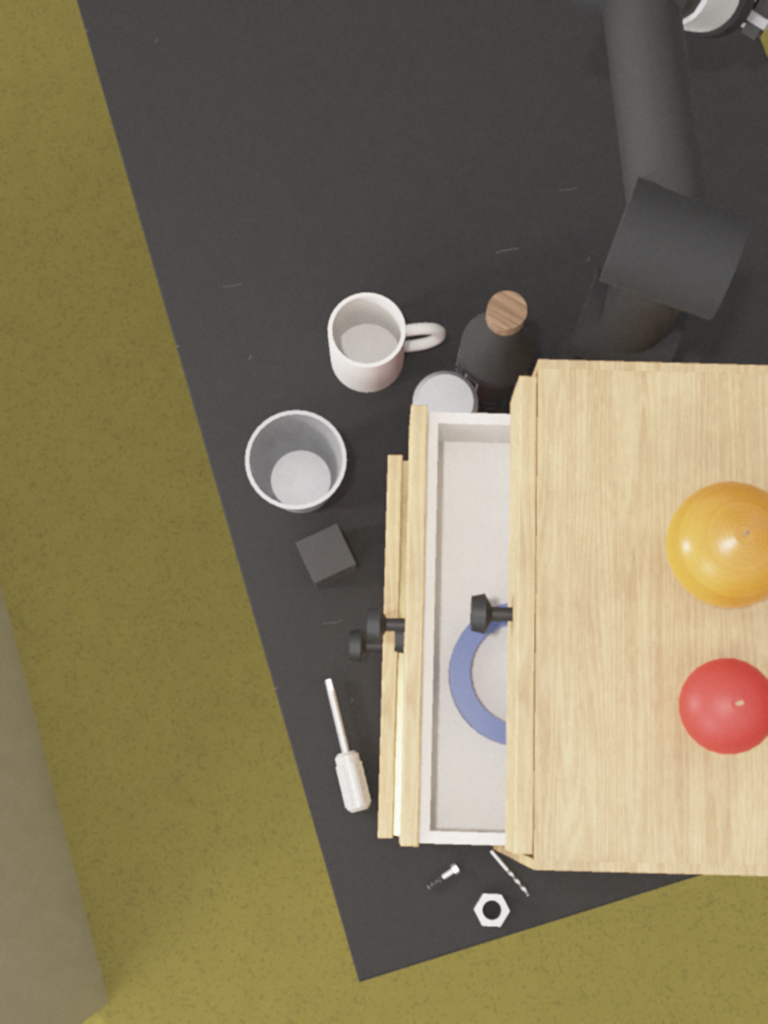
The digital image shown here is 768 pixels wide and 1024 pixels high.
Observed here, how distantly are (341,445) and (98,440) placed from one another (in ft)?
2.97

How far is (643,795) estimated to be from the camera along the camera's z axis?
965mm

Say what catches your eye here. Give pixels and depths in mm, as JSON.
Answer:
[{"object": "bottle", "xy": [496, 352], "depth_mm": 1196}, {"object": "cup", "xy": [296, 460], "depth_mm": 1353}]

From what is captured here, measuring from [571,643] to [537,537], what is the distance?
0.07 metres

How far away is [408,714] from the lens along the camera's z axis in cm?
106.6

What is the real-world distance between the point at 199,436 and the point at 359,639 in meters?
0.89

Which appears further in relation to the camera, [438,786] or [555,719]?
[438,786]

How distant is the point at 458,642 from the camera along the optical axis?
3.692 feet

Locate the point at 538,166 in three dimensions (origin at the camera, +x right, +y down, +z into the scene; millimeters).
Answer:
(143, -320, 1409)

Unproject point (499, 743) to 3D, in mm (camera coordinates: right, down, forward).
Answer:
(86, 172, 1132)

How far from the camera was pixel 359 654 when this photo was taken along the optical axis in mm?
1270

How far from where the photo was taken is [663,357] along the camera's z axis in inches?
46.78

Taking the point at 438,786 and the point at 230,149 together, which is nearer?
the point at 438,786

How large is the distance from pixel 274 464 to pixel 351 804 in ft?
1.00

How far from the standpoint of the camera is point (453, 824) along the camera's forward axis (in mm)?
1125

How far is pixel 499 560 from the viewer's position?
3.808 feet

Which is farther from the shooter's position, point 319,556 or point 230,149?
point 230,149

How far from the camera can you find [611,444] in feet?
3.30
